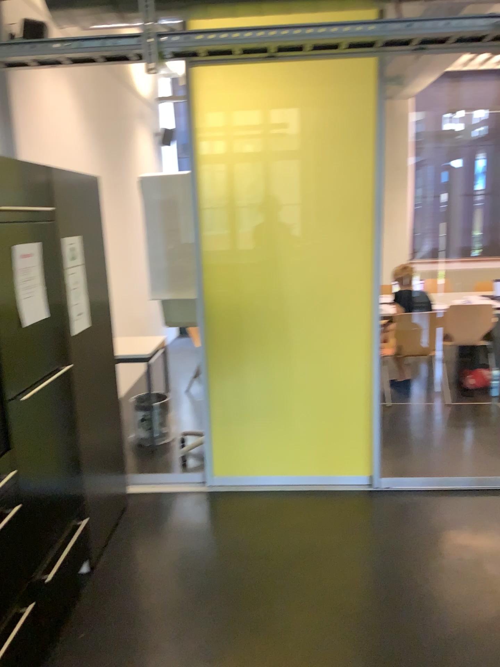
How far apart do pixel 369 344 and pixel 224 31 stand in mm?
1790

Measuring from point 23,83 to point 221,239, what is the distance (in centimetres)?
164

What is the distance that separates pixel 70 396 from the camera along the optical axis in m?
2.48

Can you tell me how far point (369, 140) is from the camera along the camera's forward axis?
9.84 ft

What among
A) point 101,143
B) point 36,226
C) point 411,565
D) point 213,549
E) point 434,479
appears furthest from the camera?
point 101,143

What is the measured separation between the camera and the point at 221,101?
3.02 m

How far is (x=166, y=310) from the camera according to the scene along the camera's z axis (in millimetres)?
3873

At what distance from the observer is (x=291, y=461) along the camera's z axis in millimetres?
3428

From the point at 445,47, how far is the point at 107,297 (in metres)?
2.06

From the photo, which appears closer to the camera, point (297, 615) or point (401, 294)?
point (297, 615)

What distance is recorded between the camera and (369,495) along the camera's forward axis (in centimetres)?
328

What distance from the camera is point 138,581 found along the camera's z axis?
2555mm

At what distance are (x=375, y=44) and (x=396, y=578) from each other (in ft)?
7.61

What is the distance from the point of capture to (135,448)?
160 inches

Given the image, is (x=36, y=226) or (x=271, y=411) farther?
(x=271, y=411)

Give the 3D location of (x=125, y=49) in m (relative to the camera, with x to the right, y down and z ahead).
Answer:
(-0.52, -1.16, 2.32)

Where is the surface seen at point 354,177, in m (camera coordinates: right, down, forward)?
(0.58, -0.82, 3.06)

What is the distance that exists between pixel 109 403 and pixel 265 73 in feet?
6.53

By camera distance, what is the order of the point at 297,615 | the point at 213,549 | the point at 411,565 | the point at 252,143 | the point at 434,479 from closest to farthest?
the point at 297,615 < the point at 411,565 < the point at 213,549 < the point at 252,143 < the point at 434,479

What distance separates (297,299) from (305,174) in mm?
704

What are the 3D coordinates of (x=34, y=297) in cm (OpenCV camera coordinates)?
(-83, -11, 213)

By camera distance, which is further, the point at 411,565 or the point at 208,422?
the point at 208,422

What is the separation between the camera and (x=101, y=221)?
3.95 meters
